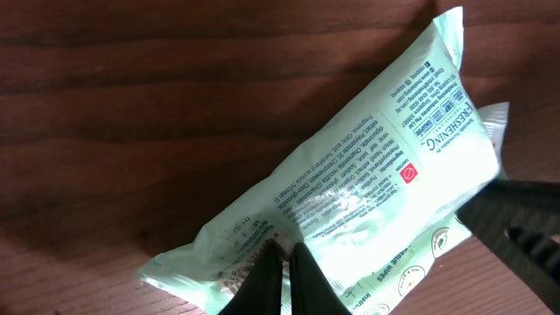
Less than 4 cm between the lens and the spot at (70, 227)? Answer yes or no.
No.

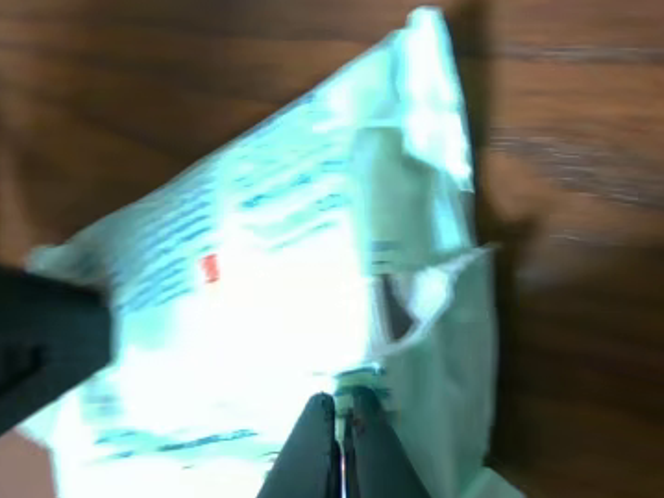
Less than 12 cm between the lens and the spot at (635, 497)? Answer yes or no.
Yes.

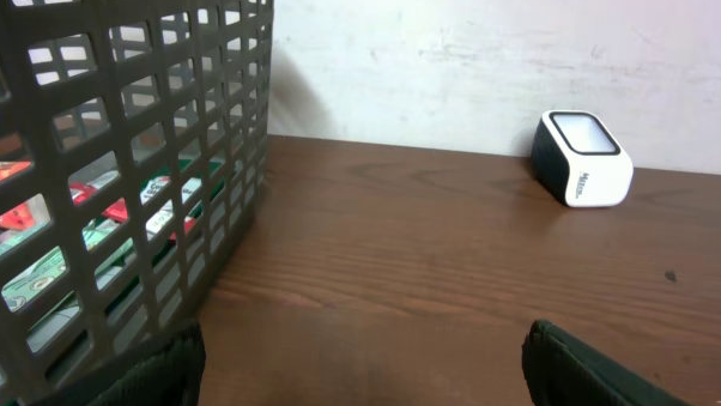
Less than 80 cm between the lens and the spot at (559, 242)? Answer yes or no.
Yes.

